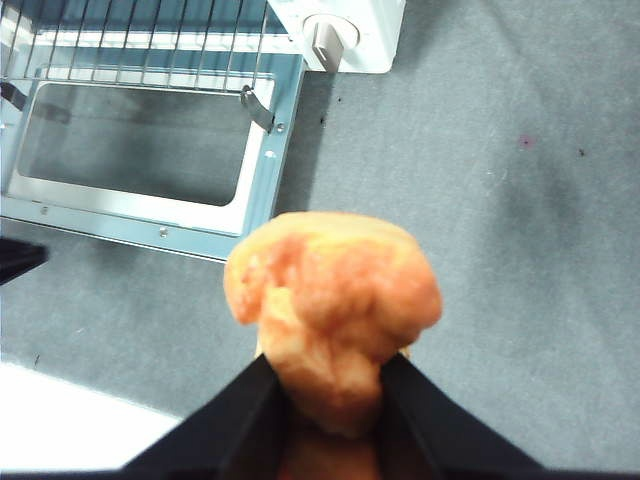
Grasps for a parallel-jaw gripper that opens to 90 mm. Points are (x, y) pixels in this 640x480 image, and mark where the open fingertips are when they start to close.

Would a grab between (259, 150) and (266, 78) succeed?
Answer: Yes

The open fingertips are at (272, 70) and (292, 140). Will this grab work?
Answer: No

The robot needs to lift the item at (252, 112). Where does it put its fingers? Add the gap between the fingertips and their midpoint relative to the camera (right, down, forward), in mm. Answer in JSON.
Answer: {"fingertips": [[243, 113], [282, 114]], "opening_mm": 31, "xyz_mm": [-48, -91, 331]}

